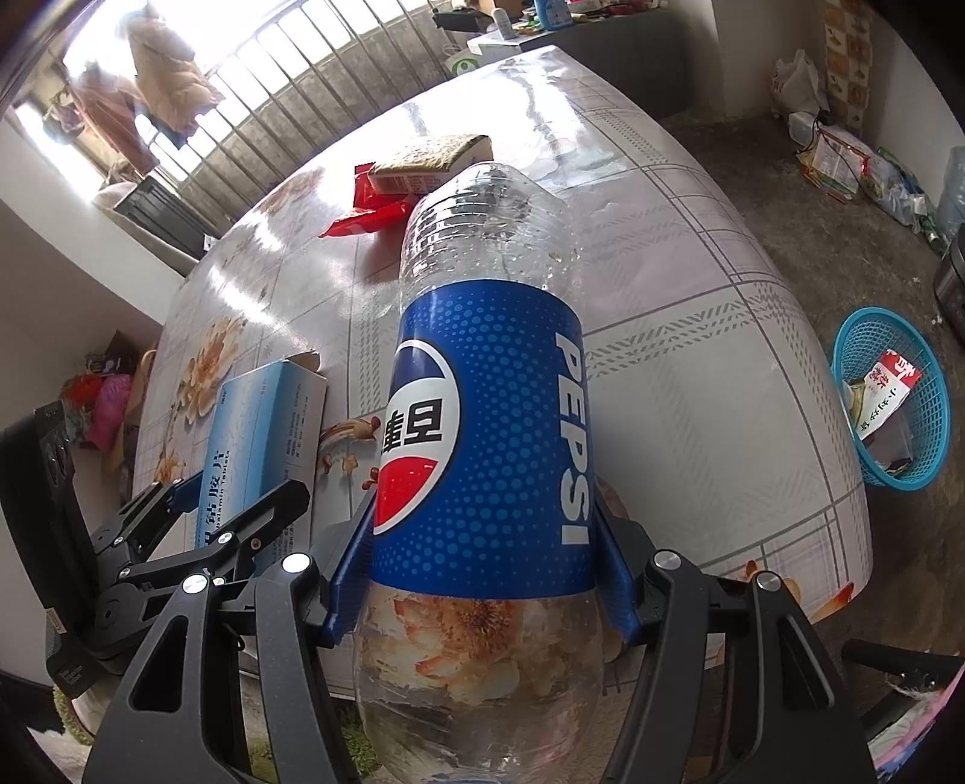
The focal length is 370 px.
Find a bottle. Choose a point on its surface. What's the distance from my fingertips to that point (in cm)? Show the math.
Where the fingertips would meet: pixel (481, 501), depth ≈ 12.9 cm
Bottle: pixel (447, 581), depth ≈ 7.3 cm
Ahead = object depth - fingertip depth = 7.3 - 12.9 = -5.6 cm
Right of the fingertips ≈ -0.8 cm
Down from the fingertips ≈ 0.3 cm
Total distance = sqrt(ahead^2 + right^2 + down^2) = sqrt((-5.6)^2 + (-0.8)^2 + 0.3^2) = 5.7 cm
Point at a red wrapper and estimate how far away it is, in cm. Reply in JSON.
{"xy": [373, 210], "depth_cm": 22.9}
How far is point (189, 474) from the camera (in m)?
0.24
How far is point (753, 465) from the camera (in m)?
0.10
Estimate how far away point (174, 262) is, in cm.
104.4
